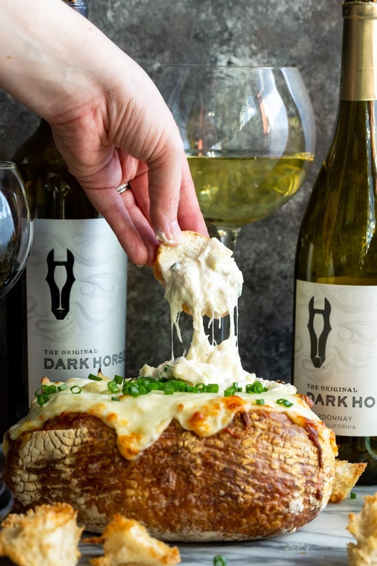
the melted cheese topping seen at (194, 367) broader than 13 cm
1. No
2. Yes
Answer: 1. No
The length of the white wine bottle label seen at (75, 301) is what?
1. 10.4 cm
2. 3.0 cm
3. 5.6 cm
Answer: 1. 10.4 cm
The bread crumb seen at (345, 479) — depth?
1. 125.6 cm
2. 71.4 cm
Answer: 2. 71.4 cm
